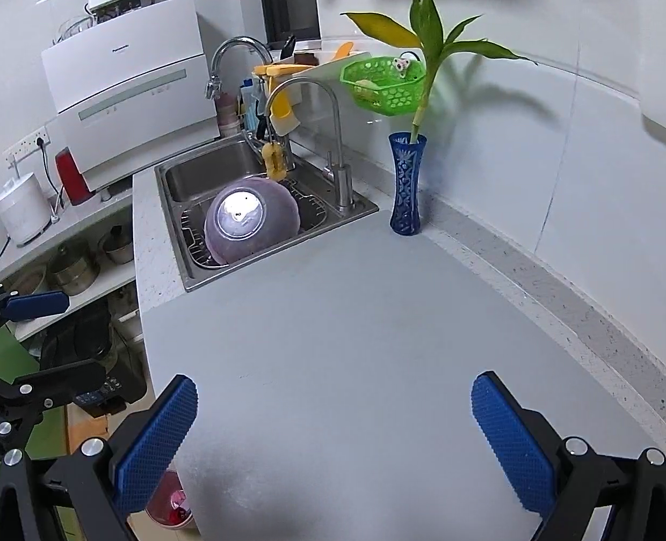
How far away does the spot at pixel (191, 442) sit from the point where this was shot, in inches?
Depth: 12.9 in.

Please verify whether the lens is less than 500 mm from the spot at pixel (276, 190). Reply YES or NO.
NO

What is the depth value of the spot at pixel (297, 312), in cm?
I'd estimate 47.1 cm.

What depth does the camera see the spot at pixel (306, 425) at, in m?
Close to 0.342 m.

